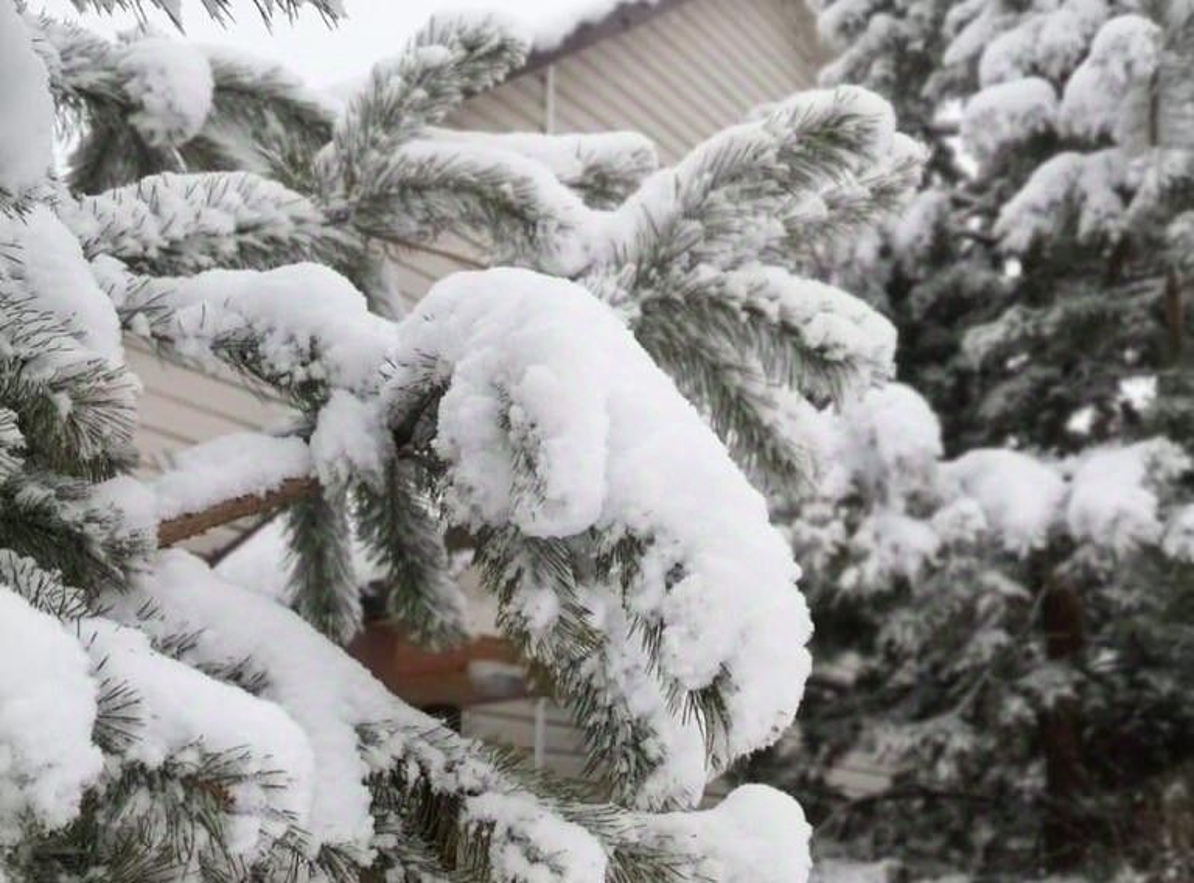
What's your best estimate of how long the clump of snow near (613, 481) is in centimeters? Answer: 25.9
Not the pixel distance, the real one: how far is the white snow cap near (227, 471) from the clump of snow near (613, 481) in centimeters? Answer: 29.1
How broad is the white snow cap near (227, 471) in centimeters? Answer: 3.6
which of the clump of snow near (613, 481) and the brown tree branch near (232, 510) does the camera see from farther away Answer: brown tree branch
